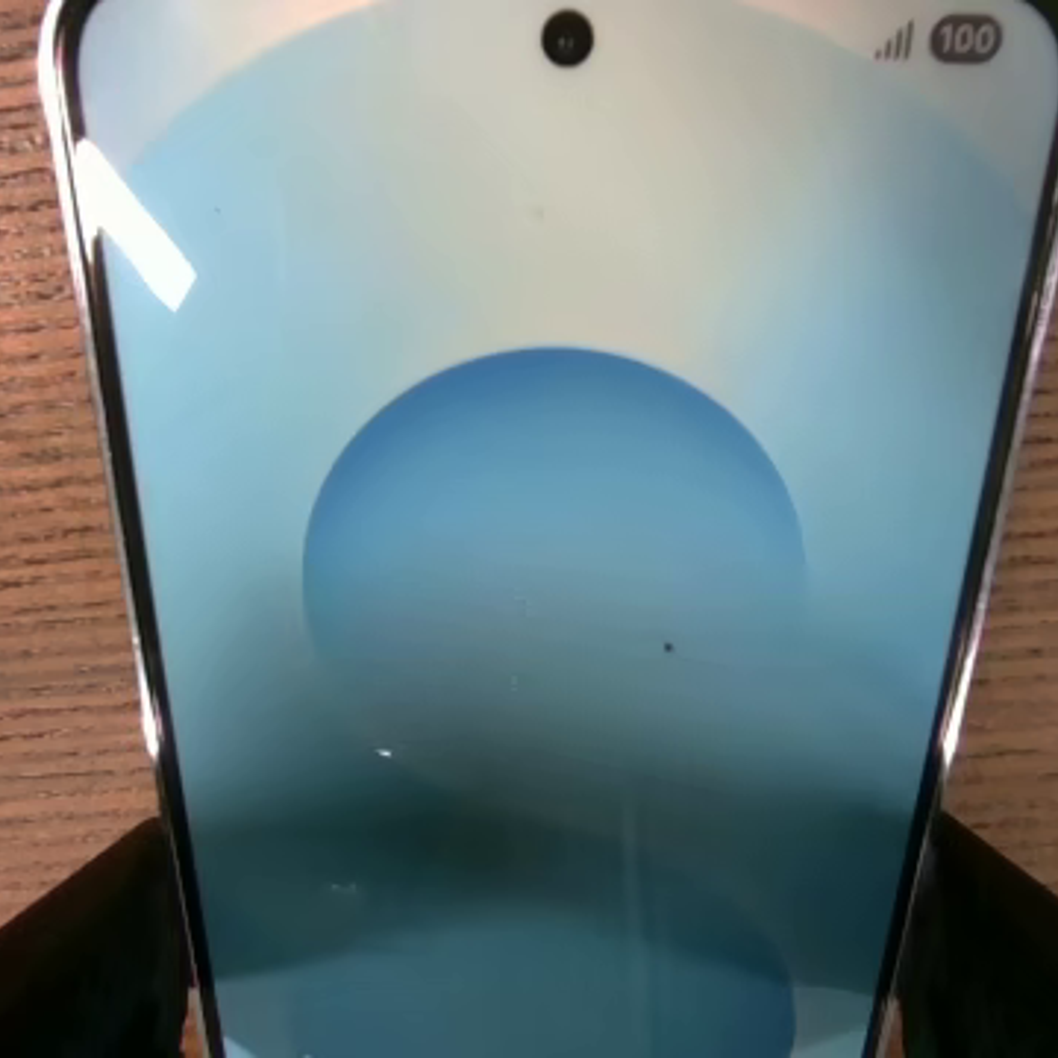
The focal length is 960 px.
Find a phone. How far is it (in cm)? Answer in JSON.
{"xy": [565, 277], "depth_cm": 6.8}
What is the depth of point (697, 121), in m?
0.064
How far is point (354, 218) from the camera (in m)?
0.067
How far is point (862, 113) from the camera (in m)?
0.064
